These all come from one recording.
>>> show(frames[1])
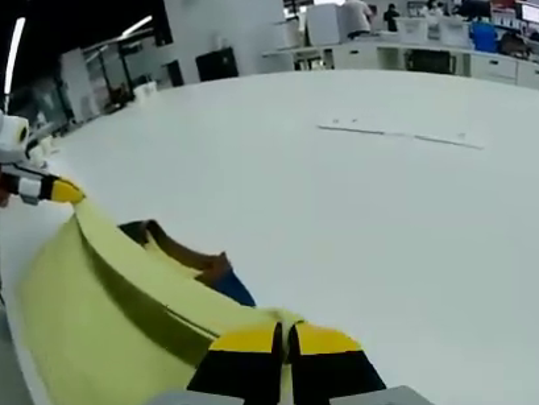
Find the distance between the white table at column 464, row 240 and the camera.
204 mm
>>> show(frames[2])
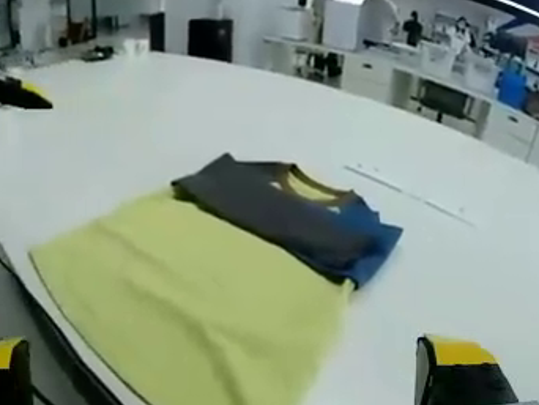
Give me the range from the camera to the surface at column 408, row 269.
425 mm
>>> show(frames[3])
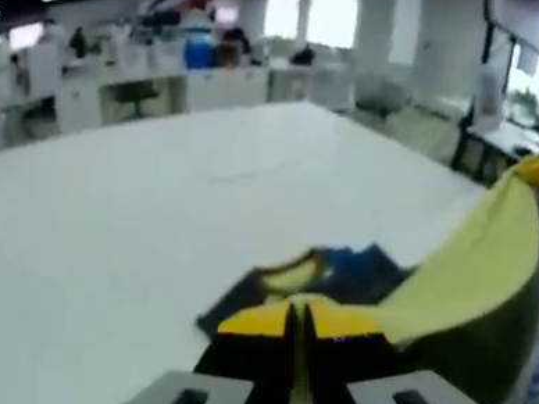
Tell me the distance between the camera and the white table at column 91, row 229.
542 mm
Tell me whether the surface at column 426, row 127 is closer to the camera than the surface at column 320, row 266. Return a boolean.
False
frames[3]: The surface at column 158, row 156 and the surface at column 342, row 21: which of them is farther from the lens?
The surface at column 342, row 21
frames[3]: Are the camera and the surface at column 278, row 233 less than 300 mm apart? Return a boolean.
False
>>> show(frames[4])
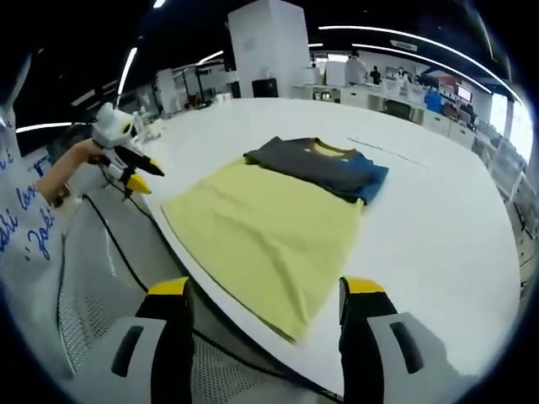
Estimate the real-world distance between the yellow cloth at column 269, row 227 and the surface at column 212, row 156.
346 mm
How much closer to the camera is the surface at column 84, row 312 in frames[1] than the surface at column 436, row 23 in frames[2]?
5075 mm
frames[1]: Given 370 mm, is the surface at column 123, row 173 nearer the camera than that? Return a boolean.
False
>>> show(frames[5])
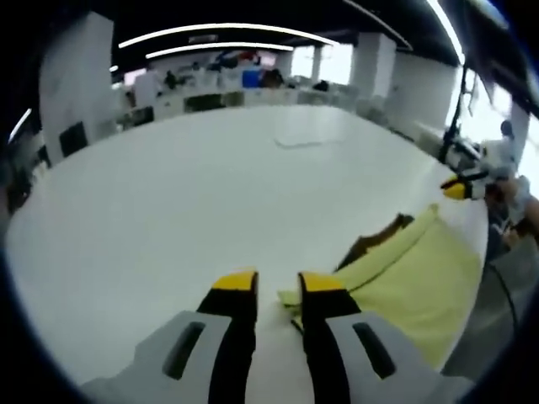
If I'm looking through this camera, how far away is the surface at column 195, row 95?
1729 mm
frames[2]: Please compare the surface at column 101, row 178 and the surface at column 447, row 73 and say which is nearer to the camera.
The surface at column 101, row 178
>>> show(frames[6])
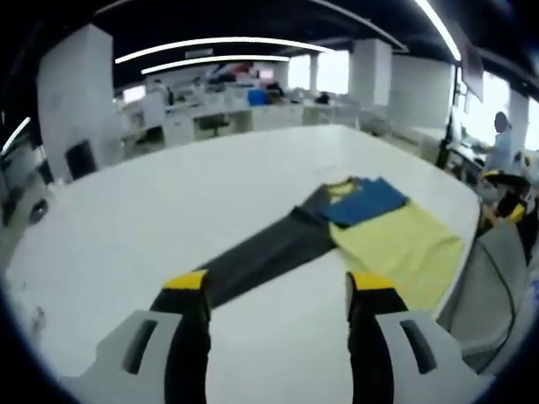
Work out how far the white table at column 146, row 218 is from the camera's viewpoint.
428 mm
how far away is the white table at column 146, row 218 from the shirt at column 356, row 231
534 mm
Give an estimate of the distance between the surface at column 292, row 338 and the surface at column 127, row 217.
517 mm
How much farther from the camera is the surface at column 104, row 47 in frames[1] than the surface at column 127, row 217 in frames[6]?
4303 mm
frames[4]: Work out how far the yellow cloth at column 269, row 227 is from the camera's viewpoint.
275 mm
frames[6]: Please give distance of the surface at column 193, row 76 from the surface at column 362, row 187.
6585 mm
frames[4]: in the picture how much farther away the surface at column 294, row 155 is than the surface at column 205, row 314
232 mm
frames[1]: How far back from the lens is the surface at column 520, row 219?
198 mm
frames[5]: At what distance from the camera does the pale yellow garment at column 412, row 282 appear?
169 mm
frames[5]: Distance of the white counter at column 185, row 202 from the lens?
278 mm
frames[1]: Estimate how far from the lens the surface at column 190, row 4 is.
2488 mm
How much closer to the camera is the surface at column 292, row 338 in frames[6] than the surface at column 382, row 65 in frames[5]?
2485 mm
